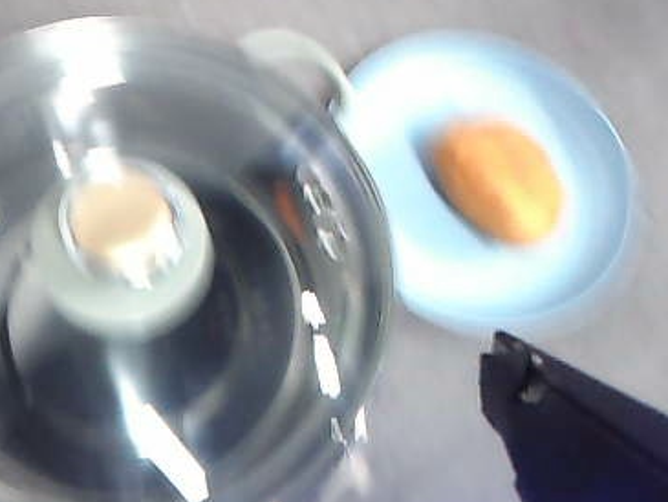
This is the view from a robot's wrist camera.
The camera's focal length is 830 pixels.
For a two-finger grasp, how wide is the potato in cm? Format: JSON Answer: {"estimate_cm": 6}
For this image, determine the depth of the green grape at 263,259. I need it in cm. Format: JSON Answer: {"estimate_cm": null}
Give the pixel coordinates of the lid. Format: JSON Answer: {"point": [107, 288]}
